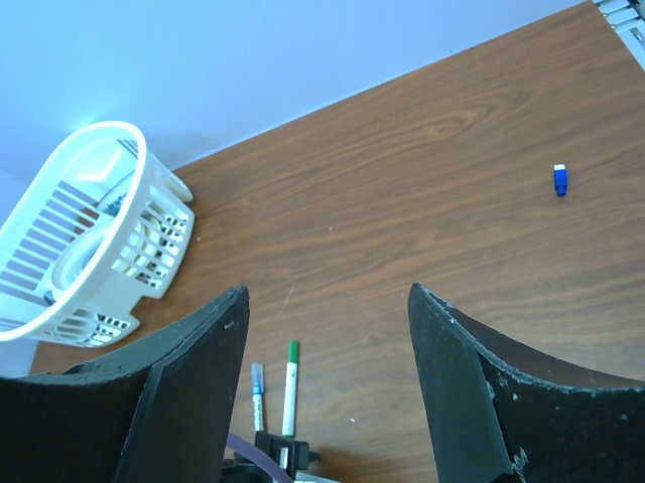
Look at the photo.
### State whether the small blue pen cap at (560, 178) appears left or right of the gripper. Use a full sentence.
Horizontally, the small blue pen cap at (560, 178) is offset from the gripper to the right.

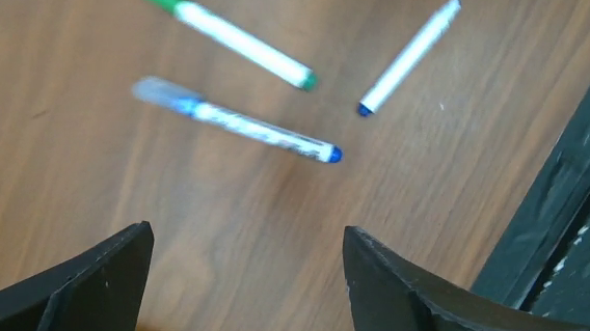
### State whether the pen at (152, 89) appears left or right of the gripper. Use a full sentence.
Horizontally, the pen at (152, 89) is offset from the gripper to the left.

